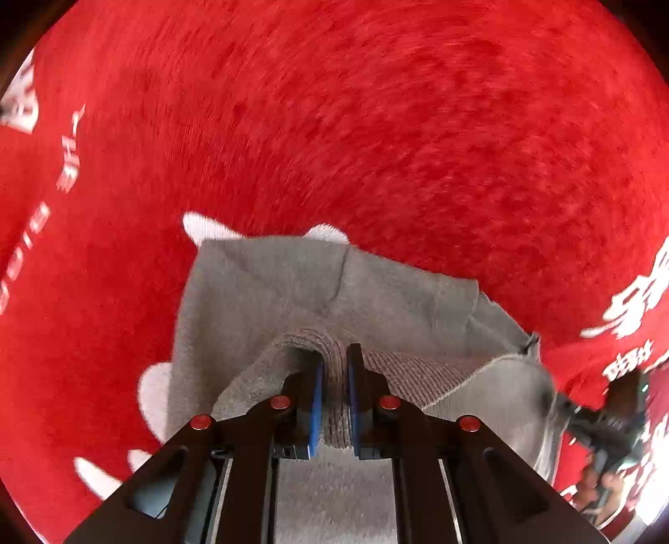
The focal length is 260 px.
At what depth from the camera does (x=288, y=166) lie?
140 mm

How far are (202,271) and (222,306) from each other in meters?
0.025

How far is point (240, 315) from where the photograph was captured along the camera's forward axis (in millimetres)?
144

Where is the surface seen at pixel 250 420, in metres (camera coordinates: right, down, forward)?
(-0.027, 0.042, 0.070)

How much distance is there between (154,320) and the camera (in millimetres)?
133

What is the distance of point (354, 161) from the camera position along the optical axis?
0.135 meters

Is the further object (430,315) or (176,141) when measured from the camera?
(430,315)

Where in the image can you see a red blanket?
(376,126)

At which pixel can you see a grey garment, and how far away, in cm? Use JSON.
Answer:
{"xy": [376, 301], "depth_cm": 17.0}

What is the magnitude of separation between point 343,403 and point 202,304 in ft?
0.319

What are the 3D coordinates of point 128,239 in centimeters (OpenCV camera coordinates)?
(-14.8, -3.3, 13.8)

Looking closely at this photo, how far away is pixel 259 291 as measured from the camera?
15.0 centimetres

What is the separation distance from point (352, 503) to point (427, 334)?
133 millimetres

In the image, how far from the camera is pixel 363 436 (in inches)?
2.68

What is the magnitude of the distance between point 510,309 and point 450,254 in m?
0.100

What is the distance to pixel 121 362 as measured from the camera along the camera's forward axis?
0.117 meters

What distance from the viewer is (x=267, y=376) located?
11.9cm

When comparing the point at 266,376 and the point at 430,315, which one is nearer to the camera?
the point at 266,376

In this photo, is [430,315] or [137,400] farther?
[430,315]
